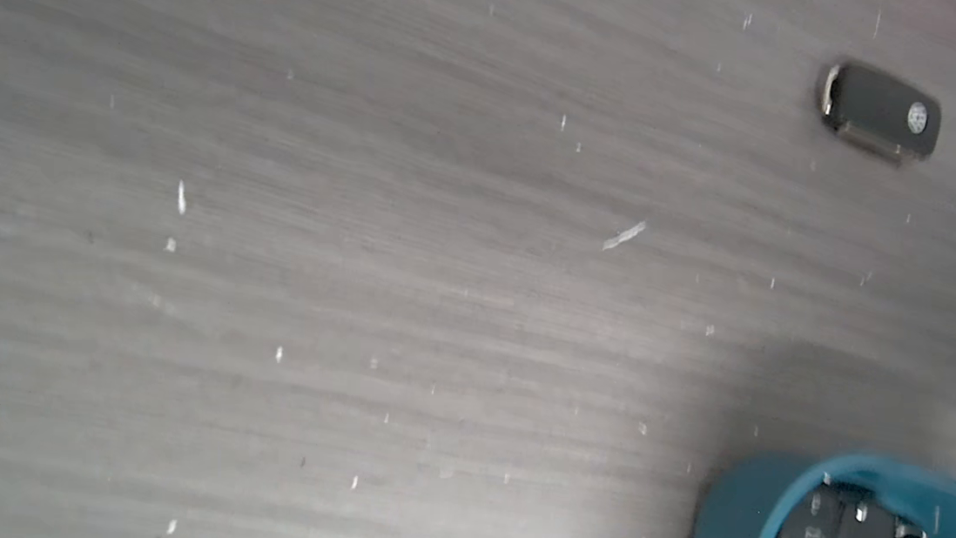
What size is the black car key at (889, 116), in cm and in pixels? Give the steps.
Physical span: about 6.8 cm
Edges: (822, 87), (937, 138)
Apparent span = sqrt((937 - 822)^2 + (138 - 87)^2) = 126 px
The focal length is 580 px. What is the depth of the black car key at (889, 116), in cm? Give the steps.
Distance = focal length * physical span / apparent span = 580 * 6.8 / 126 = 31.3 cm
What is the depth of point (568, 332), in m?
0.268
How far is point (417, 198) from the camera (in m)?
0.251
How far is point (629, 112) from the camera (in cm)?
27.7
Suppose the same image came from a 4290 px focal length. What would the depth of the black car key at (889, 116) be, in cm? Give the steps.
Distance = focal length * physical span / apparent span = 4290 * 6.8 / 126 = 231.5 cm
